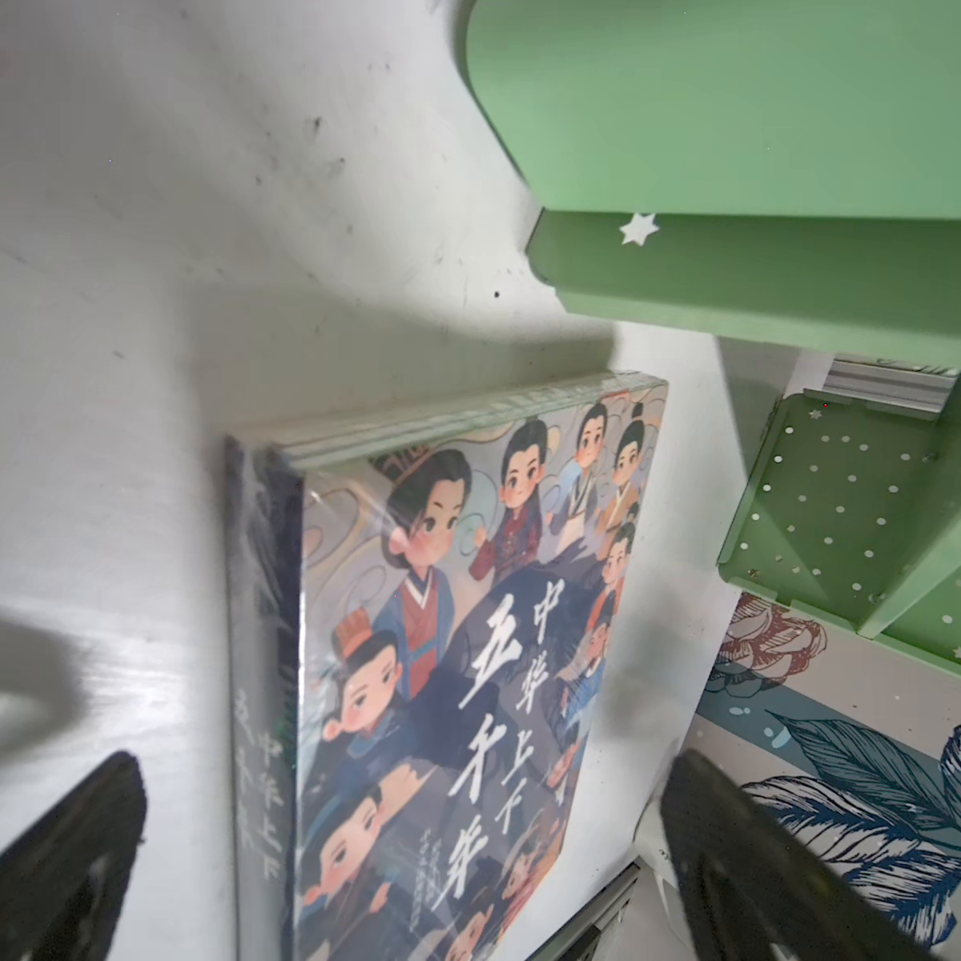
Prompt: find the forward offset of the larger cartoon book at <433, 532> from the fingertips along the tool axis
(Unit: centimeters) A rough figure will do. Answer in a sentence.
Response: Only counting the approach direction, the larger cartoon book at <433, 532> is forward of the fingertip plane by 4 cm.

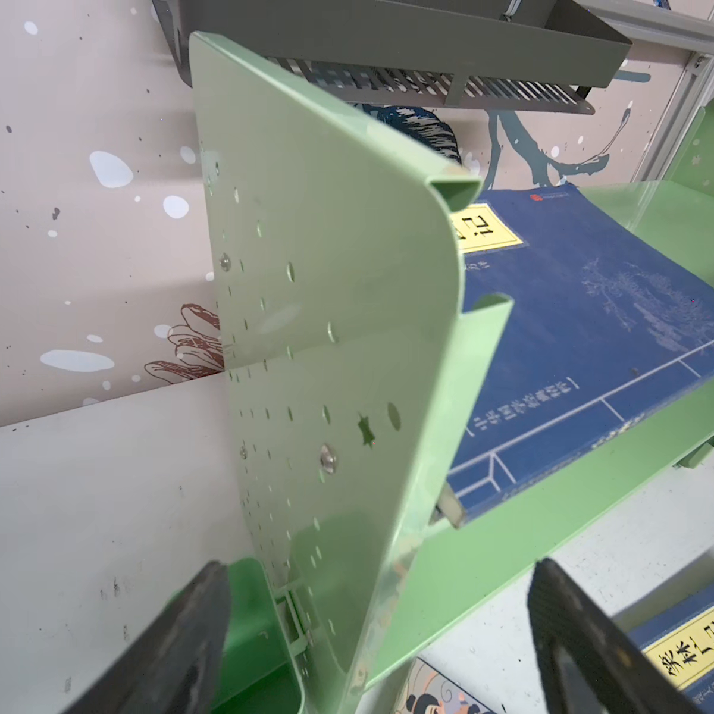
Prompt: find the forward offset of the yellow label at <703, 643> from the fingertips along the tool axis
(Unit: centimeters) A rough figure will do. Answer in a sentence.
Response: Only counting the approach direction, the yellow label at <703, 643> is forward of the fingertip plane by 13 cm.

